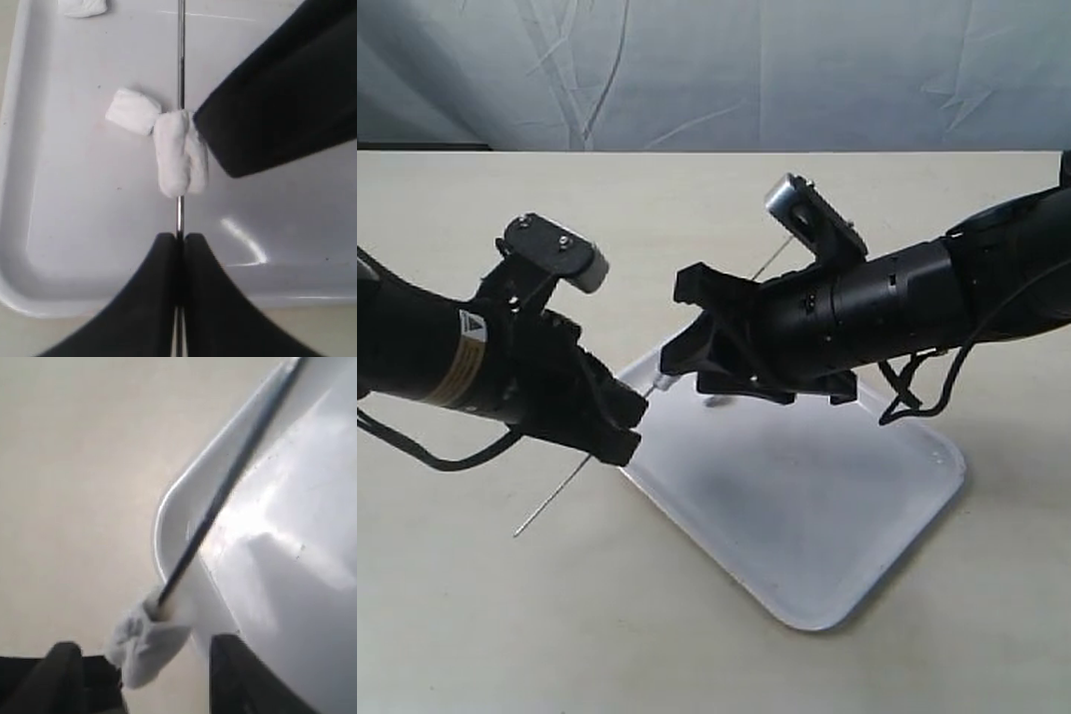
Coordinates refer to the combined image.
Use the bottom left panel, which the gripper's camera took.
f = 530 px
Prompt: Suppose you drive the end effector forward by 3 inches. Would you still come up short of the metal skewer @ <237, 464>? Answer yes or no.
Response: Yes.

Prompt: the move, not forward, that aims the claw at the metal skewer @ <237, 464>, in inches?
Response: Right 1.6 inches, up 1.0 inches.

